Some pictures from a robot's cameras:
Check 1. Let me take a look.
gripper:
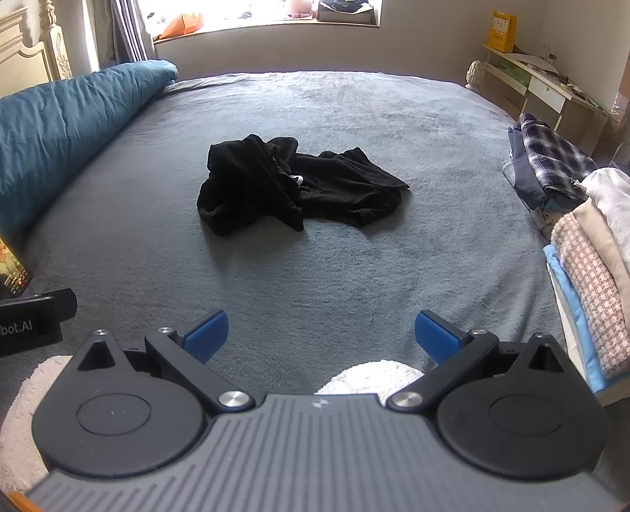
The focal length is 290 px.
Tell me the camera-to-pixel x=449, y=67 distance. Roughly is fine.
56 in

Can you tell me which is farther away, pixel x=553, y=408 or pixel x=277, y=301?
pixel x=277, y=301

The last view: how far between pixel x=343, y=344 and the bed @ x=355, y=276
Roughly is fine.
4 in

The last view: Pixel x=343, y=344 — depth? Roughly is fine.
14 in

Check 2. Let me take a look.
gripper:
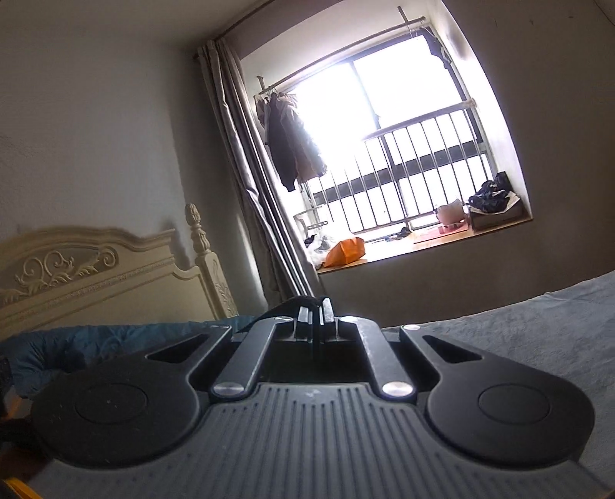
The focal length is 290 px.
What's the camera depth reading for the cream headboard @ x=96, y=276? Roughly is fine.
41 in

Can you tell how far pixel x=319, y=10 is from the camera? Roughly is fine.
60 in

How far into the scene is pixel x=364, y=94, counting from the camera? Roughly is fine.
82 in

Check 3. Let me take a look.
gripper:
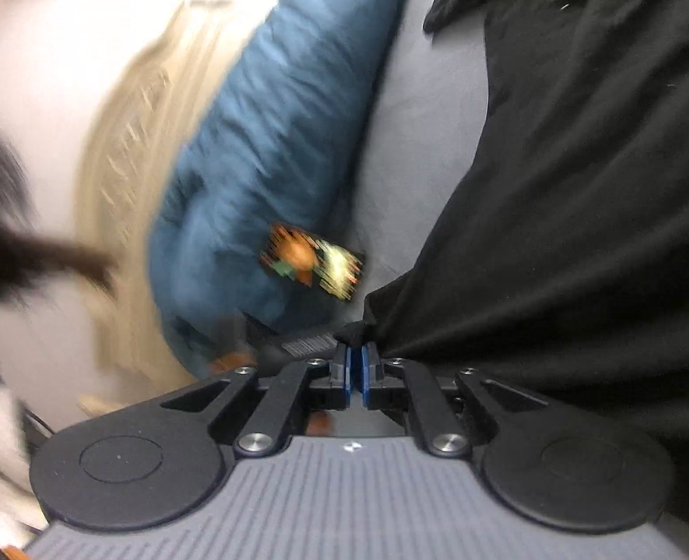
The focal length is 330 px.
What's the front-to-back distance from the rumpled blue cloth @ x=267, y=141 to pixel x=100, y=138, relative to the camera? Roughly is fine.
16 in

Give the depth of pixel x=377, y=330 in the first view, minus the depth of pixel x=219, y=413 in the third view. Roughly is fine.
12 in

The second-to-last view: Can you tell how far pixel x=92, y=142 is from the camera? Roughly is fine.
45 in

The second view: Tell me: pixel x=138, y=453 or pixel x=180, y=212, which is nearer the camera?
pixel x=138, y=453

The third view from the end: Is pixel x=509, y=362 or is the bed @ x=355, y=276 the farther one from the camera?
the bed @ x=355, y=276

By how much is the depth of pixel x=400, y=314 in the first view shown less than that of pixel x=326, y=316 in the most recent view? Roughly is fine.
9 in

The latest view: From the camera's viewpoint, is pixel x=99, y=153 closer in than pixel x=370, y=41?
no

